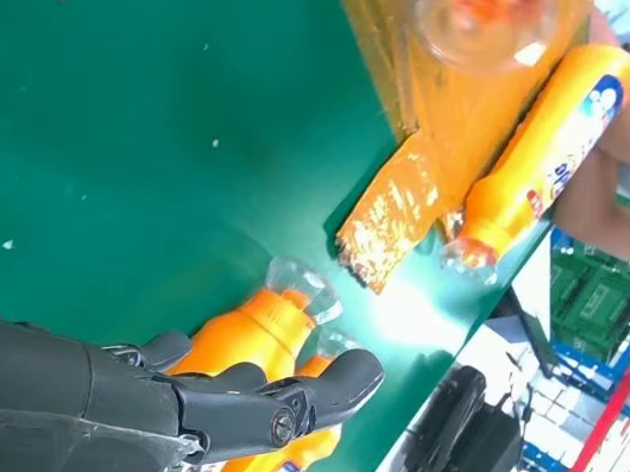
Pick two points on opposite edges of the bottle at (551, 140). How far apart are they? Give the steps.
Actual span ≈ 28.9 cm
Edge pixels: (460, 269), (617, 48)
Apparent span = √((617 - 460)² + (269 - 48)²) = 271 px
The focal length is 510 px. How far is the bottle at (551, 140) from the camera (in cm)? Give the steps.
Depth = focal length · actual span / apparent span = 510 · 28.9 / 271 = 54.4 cm
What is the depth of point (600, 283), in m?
2.334
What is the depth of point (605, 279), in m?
2.331
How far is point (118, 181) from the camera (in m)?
0.286
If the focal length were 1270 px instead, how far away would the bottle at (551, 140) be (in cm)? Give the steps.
Depth = focal length · actual span / apparent span = 1270 · 28.9 / 271 = 135.4 cm
